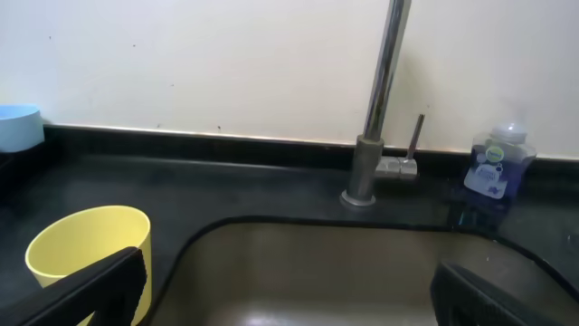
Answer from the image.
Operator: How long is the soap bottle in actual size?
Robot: Approx. 11.2 cm
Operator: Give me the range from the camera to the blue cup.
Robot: Approx. 40.2 cm
